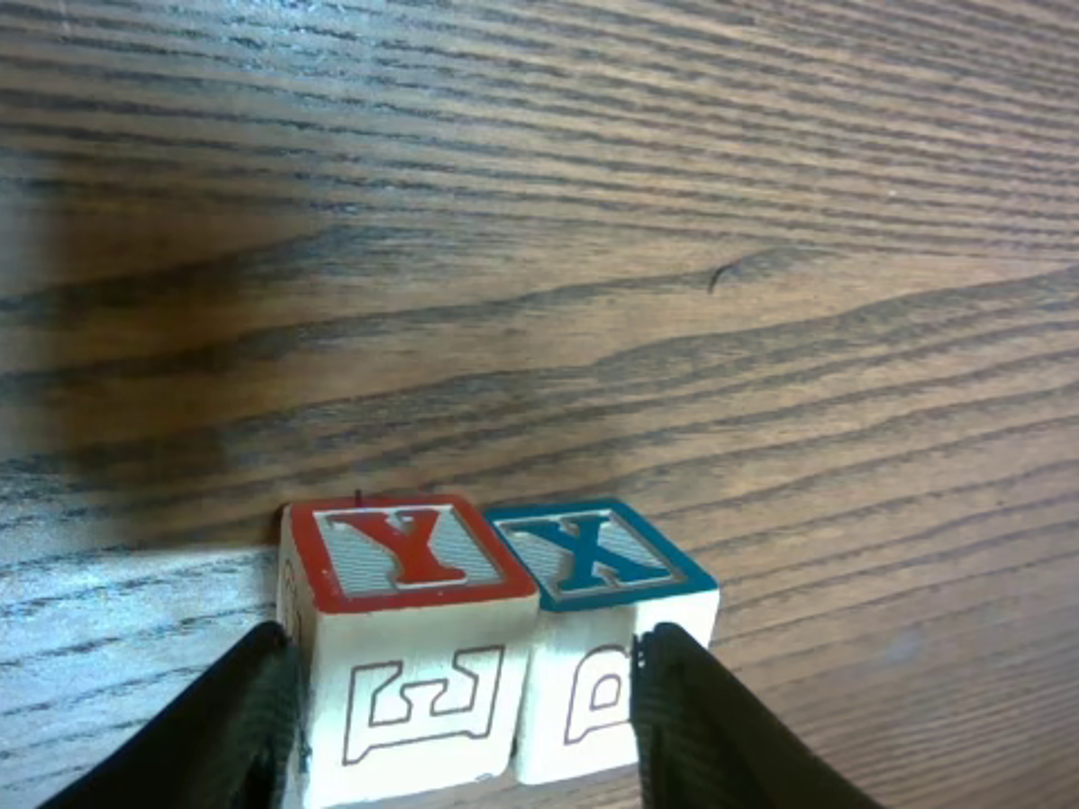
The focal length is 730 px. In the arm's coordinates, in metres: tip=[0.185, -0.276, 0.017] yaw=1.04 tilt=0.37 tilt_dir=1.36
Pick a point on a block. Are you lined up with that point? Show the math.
Block: pixel (405, 598)
Spot straight below the gripper: (449, 665)
Offset right in the picture ≈ -0.007 m
Offset up in the picture ≈ 0.011 m
Picture right, in the arm's axes = (cos(yaw), sin(yaw)) = (cos(1.04), sin(1.04)) = (0.506, 0.862)
Picture up, in the arm's axes = (-sin(yaw), cos(yaw)) = (-0.862, 0.506)
Move = offset right × picture right + offset up × picture up = -0.007 × (0.506, 0.862) + 0.011 × (-0.862, 0.506) = (-0.013, 0.000) m
New position = tip + move = (0.185, -0.276) + (-0.013, 0.000) = (0.172, -0.276) m
Length of the move = √((-0.013)² + 0.000²) = 0.013 m
Lined up (within 0.02 m)? 0.013 < 0.02, so yes
